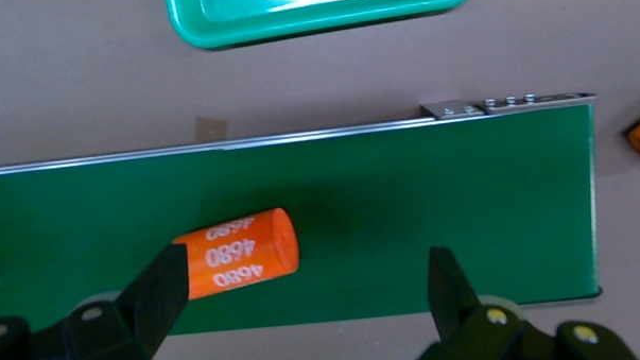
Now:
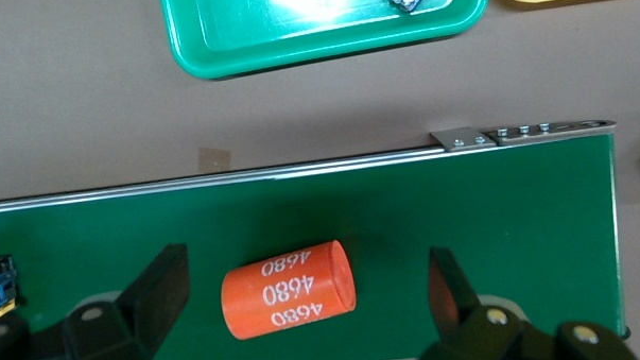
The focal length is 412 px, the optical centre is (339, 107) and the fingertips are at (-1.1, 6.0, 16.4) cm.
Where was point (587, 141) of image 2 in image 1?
[568, 111]
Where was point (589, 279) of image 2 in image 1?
[566, 244]
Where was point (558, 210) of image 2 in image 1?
[540, 177]
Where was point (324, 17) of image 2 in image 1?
out of view
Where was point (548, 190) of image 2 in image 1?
[530, 158]
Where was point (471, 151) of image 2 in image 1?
[459, 119]
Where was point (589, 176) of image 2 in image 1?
[570, 145]
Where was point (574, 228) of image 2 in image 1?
[554, 195]
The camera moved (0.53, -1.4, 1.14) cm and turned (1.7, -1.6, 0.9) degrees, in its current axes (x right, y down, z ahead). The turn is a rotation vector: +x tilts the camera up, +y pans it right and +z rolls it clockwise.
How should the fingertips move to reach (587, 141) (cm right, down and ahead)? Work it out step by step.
Same point in image 1: (568, 111)
Lens distortion: small
Corrected for the turn = (568, 111) rotated by (-1.7, 1.6, -0.9) degrees = (584, 120)
Parallax in y = 120 - 141 = -21 px
Pixels from centre = 120 - 107 = 13 px
Depth = (focal length * move down - pixels from centre * move ahead) / parallax = (412 * (-1.4) - 13 * 1.14) / (-21) = (-576.8 - 14.82) / (-21) = -591.62 / (-21) = 28.2 cm
Right of the camera: about 17.2 cm
Down from the camera: about 2.3 cm
Offset = (right, down, depth) - fingertips = (17.2, 2.3, 28.2) - (-1.1, 6.0, 16.4) = (18.3, -3.7, 11.8) cm
If I closed now, would that point be between the fingertips? no
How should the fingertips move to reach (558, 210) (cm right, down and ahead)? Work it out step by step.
Same point in image 1: (540, 177)
Lens distortion: small
Corrected for the turn = (540, 177) rotated by (-1.7, 1.6, -0.9) degrees = (557, 187)
Parallax in y = 187 - 210 = -23 px
Pixels from centre = 187 - 107 = 80 px
Depth = (focal length * move down - pixels from centre * move ahead) / parallax = (412 * (-1.4) - 80 * 1.14) / (-23) = (-576.8 - 91.2) / (-23) = -668 / (-23) = 29.0 cm
Right of the camera: about 15.6 cm
Down from the camera: about 7.3 cm
Offset = (right, down, depth) - fingertips = (15.6, 7.3, 29.0) - (-1.1, 6.0, 16.4) = (16.7, 1.3, 12.6) cm
If I closed now, would that point be between the fingertips? no
